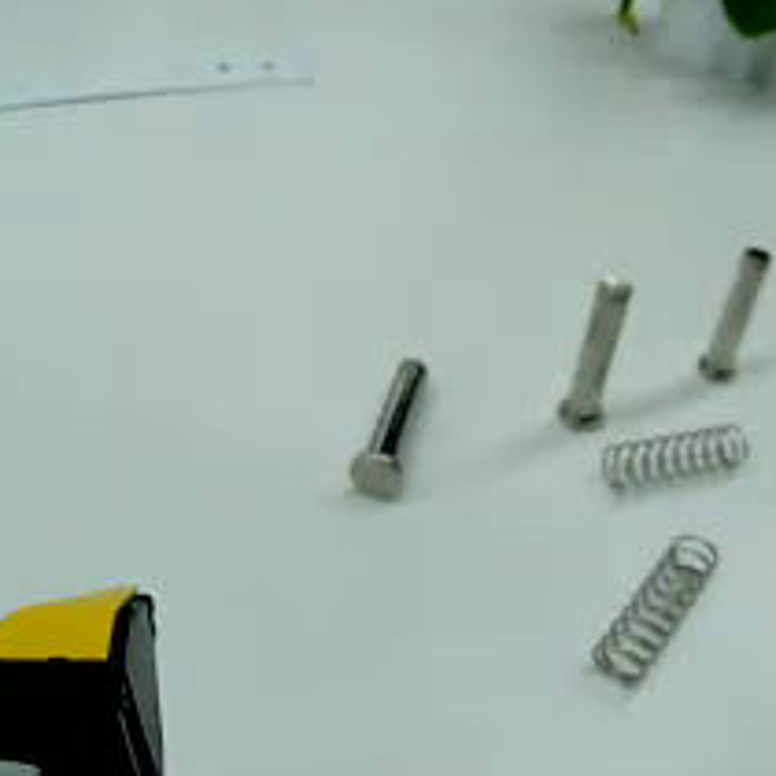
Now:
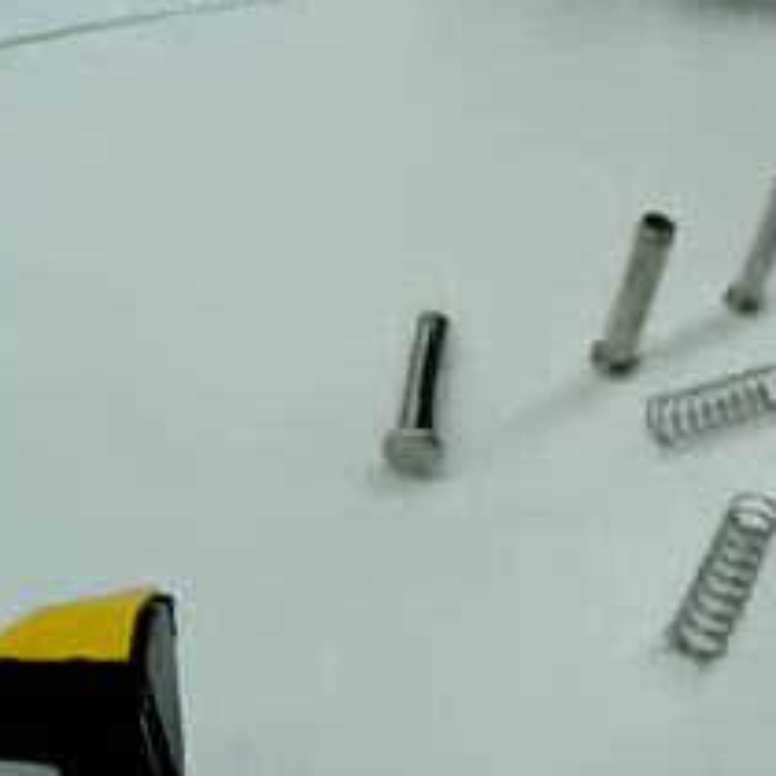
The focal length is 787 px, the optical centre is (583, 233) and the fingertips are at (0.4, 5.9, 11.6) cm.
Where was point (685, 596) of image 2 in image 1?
[614, 622]
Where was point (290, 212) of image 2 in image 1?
[294, 270]
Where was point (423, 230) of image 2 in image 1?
[414, 297]
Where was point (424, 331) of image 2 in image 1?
[403, 376]
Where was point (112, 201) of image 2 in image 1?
[133, 248]
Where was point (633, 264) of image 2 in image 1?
[594, 320]
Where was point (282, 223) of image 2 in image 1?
[286, 279]
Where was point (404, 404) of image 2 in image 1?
[375, 435]
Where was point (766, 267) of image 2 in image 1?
[736, 337]
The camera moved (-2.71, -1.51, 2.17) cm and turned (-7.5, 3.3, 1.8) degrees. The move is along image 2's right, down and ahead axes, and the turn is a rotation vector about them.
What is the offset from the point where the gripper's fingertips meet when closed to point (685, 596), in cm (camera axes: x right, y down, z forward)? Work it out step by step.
Same point in image 1: (614, 622)
Lens distortion: significant, but it mostly cancels in the depth
Corrected for the turn = (614, 622) rotated by (7.5, -3.3, -1.8) degrees = (578, 500)
Shift in x = 578 - 685 = -107 px
Pixels from centre = 578 - 583 = -5 px
Depth = (focal length * move right - pixels from centre * move ahead) / shift = (787 * (-2.71) - (-5) * 2.17) / (-107) = (-2132.77 - (-10.85)) / (-107) = -2121.92 / (-107) = 19.8 cm
Right of the camera: about 2.8 cm
Down from the camera: about 10.0 cm
Offset = (right, down, depth) - fingertips = (2.8, 10.0, 19.8) - (0.4, 5.9, 11.6) = (2.4, 4.1, 8.2) cm
Would the fingertips close on that exact spot? no
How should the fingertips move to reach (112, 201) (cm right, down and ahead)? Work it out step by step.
Same point in image 1: (133, 248)
Lens distortion: too large to triangulate
Depth: about 27.8 cm
Right of the camera: about -19.1 cm
Down from the camera: about -1.3 cm
Offset = (right, down, depth) - fingertips = (-19.1, -1.3, 27.8) - (0.4, 5.9, 11.6) = (-19.5, -7.2, 16.2) cm
Would the fingertips close on that exact spot? no
